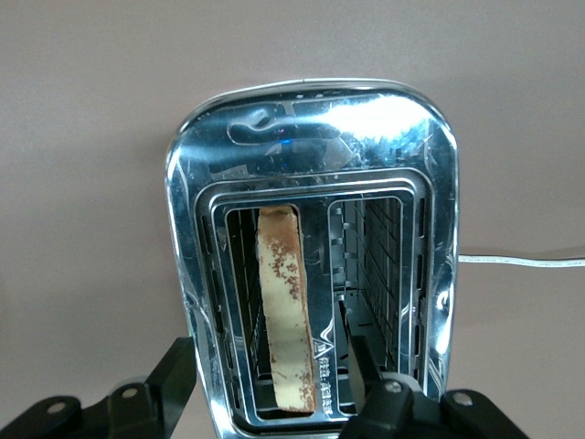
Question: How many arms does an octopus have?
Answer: Eight

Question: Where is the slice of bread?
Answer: It is in the left slot of the shiny metal toaster.

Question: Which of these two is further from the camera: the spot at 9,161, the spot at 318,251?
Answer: The spot at 9,161

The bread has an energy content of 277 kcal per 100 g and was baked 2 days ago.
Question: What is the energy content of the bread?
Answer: 277 kcal per 100 g

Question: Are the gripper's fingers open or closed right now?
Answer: Open

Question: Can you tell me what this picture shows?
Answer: A shiny metal toaster with a slice of bread in one slot sits on a plain pale surface, with black gripper fingers at the bottom of the view.

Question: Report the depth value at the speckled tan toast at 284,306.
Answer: 16.1 cm

